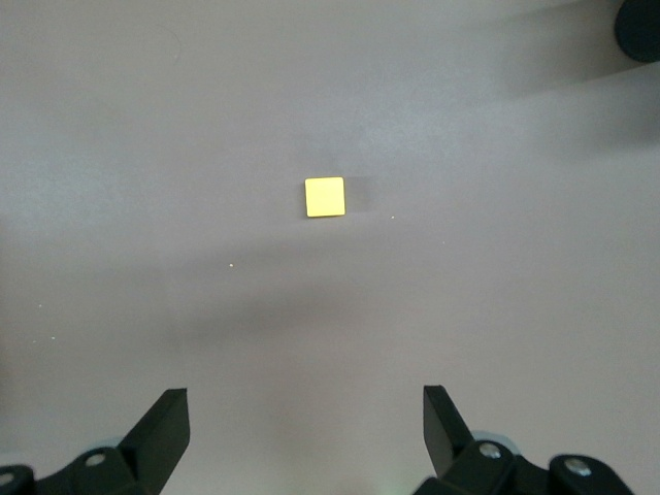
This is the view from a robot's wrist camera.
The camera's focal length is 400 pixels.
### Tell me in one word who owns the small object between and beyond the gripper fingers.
Unknown

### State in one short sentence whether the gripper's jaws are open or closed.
The gripper's jaws are open.

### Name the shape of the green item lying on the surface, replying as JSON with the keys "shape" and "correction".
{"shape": "square", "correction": "The item is yellow, not green."}

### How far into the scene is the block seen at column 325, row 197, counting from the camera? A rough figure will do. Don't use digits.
Twenty-one inches

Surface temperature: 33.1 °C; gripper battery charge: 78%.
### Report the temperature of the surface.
33.1 °C

